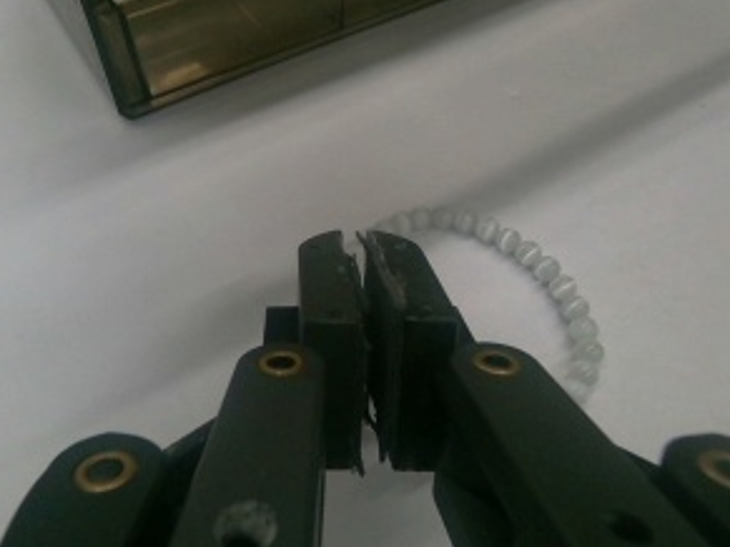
**Question:** In this image, is the spot at pixel (279, 267) over 33 cm away from the camera?
(A) Yes
(B) No
**Answer:** B

**Question:** Along the viewing direction, how far away is the spot at pixel (66, 282)?
(A) 7.2 cm
(B) 4.0 cm
(C) 13.1 cm
**Answer:** C

**Question:** Estimate the real-world distance between the spot at pixel (66, 282) and the spot at pixel (671, 395).
(A) 8.1 cm
(B) 14.8 cm
**Answer:** B

**Question:** Who is nearer to the camera, the spot at pixel (189, 400) or the spot at pixel (121, 164)?
(A) the spot at pixel (189, 400)
(B) the spot at pixel (121, 164)
**Answer:** A

